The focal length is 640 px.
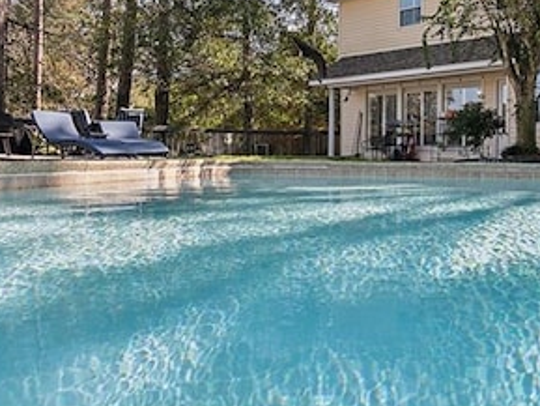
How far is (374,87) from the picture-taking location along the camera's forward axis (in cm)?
1576

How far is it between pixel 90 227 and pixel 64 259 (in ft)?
4.27

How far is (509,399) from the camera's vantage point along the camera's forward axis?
5.64 ft

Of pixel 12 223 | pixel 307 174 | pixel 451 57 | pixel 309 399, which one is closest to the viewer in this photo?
pixel 309 399

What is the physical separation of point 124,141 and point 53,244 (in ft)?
21.4

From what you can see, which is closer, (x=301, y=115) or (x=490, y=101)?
(x=490, y=101)

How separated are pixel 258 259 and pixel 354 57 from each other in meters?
13.6

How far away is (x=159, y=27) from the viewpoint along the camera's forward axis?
17.1 metres

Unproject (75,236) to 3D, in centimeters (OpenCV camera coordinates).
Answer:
(-130, 22, 479)

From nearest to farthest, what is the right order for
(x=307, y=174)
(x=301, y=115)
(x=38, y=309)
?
(x=38, y=309) → (x=307, y=174) → (x=301, y=115)

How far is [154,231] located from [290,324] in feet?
8.83

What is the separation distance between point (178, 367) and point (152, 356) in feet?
0.51

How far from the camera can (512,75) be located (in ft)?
33.7

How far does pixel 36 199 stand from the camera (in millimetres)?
7511

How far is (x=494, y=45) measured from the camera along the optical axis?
38.9 feet

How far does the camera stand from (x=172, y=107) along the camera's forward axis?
19766 mm

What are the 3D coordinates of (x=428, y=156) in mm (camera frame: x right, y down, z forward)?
(3426, -1007, 13434)

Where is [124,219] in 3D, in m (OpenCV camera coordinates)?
(-1.17, 0.13, 5.69)

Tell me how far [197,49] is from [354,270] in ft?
48.3

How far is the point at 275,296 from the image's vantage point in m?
2.91

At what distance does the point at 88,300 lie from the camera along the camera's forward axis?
301 centimetres

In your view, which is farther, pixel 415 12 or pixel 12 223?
pixel 415 12

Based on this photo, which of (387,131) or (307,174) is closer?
(307,174)
